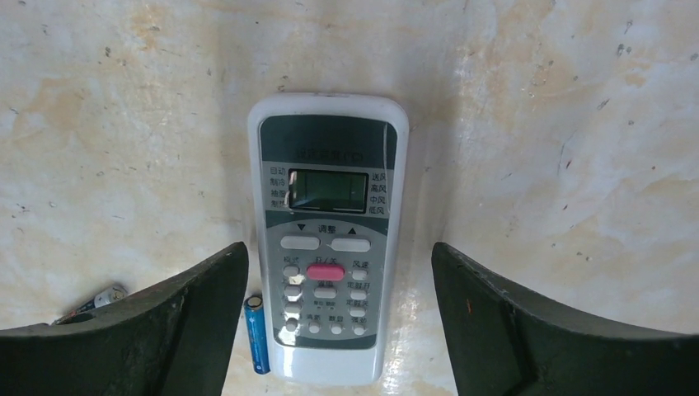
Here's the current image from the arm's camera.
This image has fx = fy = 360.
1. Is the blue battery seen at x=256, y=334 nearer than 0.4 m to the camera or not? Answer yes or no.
yes
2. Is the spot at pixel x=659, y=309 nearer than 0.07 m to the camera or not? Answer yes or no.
no
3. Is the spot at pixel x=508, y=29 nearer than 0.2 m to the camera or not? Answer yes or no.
yes
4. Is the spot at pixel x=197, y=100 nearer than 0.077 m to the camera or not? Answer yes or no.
no
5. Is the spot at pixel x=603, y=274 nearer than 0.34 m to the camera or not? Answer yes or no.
yes
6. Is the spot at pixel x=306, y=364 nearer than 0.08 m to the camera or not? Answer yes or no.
no
